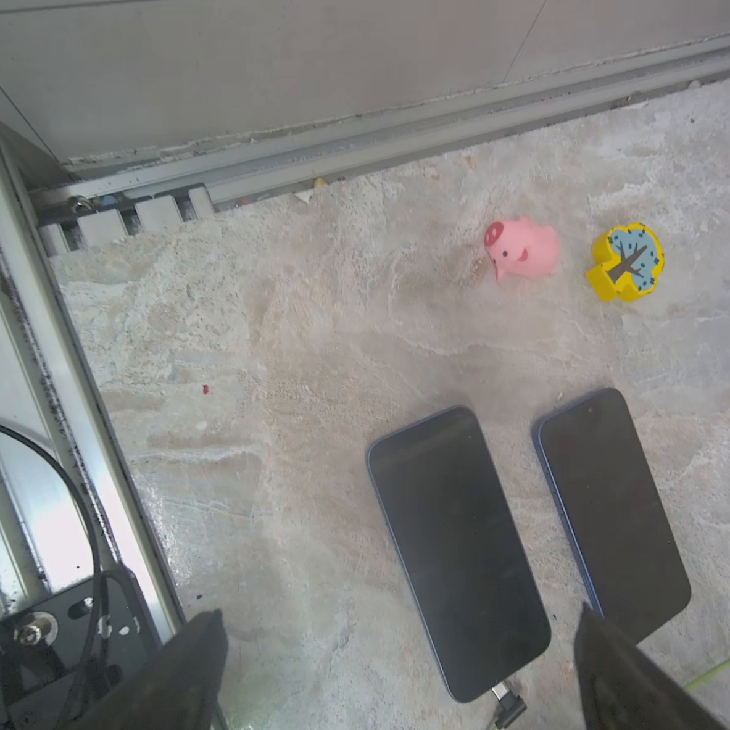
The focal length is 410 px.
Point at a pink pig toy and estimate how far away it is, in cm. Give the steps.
Position in the image: (519, 242)
Endpoints: (487, 253), (559, 242)
Span in pixels = √((559 − 487)² + (253 − 242)²) = 73 px
Physical span ≈ 4.3 cm
Depth = focal length × physical span / span in pixels = 410 × 4.3 / 73 = 24.2 cm
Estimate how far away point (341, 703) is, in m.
0.213
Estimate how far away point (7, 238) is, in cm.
19.5
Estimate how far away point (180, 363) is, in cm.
21.0
